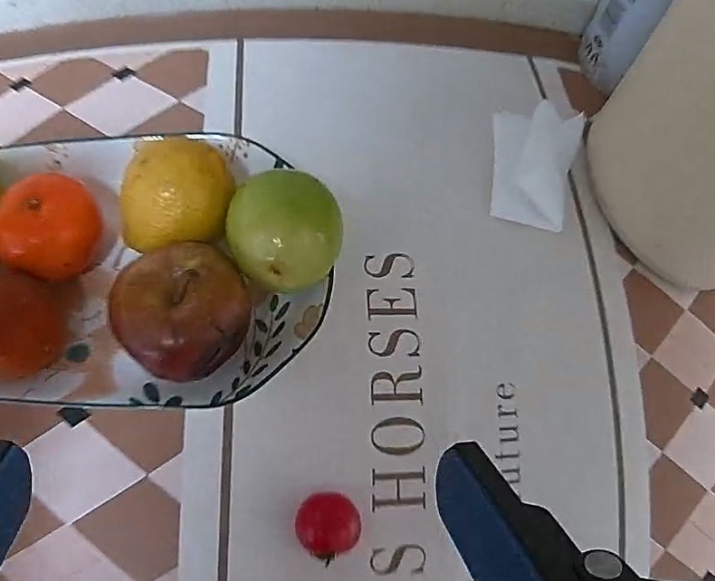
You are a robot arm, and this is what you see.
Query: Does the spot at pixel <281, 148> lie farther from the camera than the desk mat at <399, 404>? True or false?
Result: True.
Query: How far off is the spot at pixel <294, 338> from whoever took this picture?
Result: 27.3 centimetres.
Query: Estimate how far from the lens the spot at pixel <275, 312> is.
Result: 29.1 centimetres.
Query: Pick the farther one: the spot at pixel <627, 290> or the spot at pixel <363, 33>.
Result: The spot at pixel <363, 33>.
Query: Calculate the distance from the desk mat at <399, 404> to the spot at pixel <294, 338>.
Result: 6.9 centimetres.
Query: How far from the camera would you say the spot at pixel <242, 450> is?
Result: 27.4 centimetres.
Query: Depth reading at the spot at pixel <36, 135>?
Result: 32.8 centimetres.
